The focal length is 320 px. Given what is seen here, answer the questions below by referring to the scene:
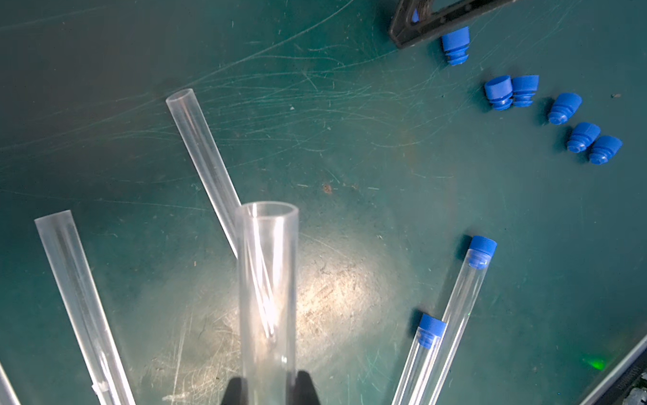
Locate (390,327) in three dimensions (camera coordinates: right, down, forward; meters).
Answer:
(0.044, 0.081, 0.241)

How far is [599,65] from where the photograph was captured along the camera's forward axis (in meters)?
0.311

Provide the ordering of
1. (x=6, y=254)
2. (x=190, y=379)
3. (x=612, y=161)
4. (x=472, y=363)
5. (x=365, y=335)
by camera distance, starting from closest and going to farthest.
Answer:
(x=6, y=254) < (x=190, y=379) < (x=365, y=335) < (x=472, y=363) < (x=612, y=161)

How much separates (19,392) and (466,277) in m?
0.288

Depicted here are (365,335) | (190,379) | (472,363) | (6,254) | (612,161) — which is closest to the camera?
(6,254)

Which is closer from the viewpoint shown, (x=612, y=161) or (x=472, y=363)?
(x=472, y=363)

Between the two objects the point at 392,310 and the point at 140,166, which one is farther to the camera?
the point at 392,310

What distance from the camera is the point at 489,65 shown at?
0.255 metres

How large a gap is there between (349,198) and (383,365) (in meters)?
0.115

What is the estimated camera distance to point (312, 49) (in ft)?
0.626

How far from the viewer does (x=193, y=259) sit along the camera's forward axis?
172mm

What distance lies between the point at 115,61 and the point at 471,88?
0.235 m

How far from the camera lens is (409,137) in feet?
0.756

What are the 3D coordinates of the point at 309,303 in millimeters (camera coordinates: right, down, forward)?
(-11, 60, 209)

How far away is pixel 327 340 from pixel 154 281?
116 millimetres

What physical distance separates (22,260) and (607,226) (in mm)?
444

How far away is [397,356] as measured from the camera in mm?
247

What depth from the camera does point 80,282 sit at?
0.146m

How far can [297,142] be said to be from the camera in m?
0.193

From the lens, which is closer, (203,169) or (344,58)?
(203,169)

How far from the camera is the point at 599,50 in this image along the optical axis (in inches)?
12.14

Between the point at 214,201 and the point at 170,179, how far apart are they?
2.6 centimetres

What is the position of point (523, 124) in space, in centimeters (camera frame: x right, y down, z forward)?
(15.2, -5.8, 27.8)
